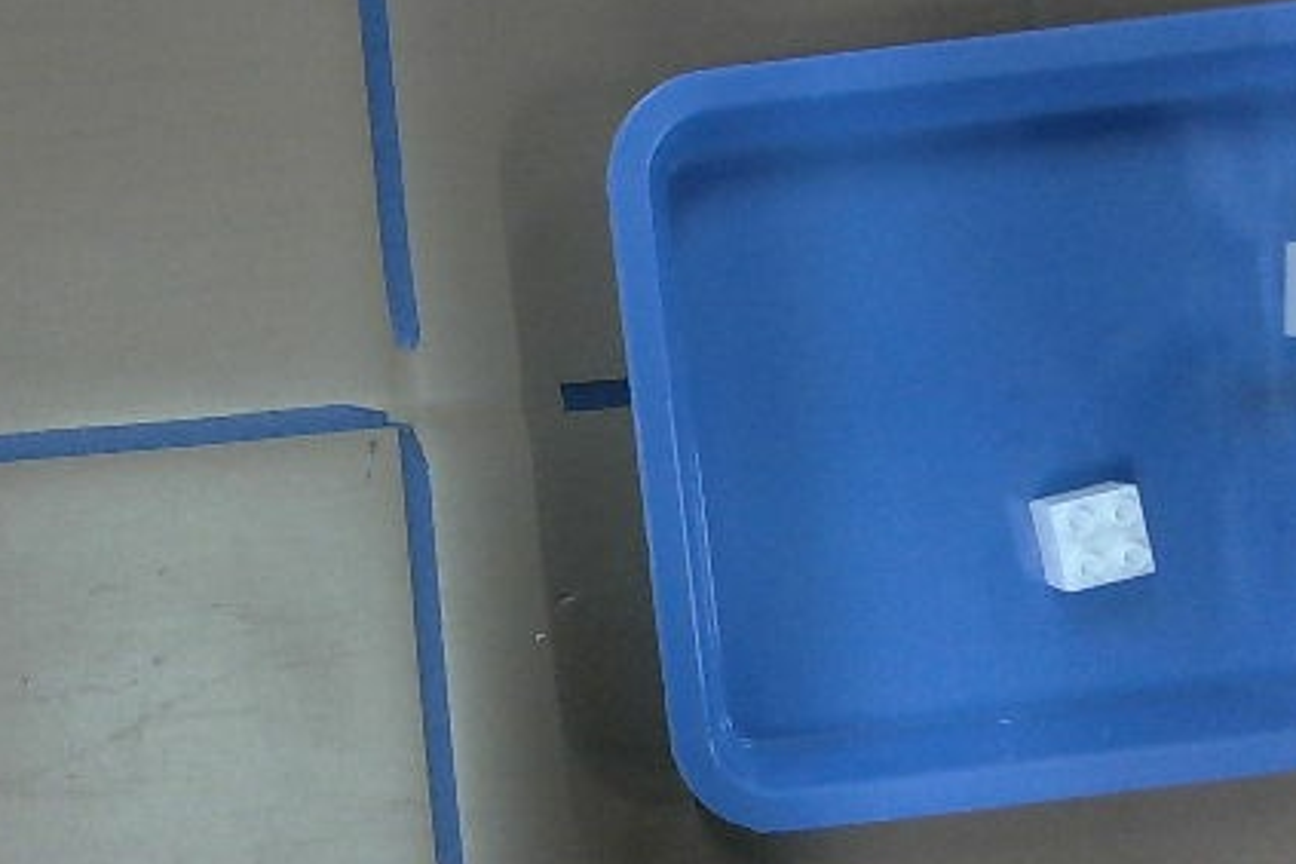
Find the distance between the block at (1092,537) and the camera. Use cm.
50.5cm
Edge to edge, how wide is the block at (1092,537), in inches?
1.5in
